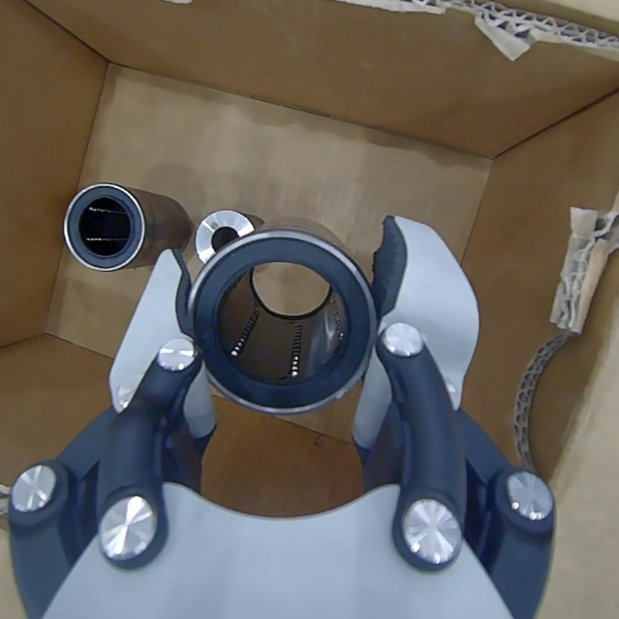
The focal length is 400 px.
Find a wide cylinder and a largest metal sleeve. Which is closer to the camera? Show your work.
Wide cylinder: pixel (114, 226), depth ≈ 26.1 cm
Largest metal sleeve: pixel (275, 362), depth ≈ 10.7 cm
Compare the depths: 10.7 < 26.1
Closer to the camera: largest metal sleeve
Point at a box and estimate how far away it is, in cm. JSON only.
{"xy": [339, 29], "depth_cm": 15.4}
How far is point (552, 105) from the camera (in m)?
0.163
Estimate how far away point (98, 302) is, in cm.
30.5
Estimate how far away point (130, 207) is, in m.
0.226
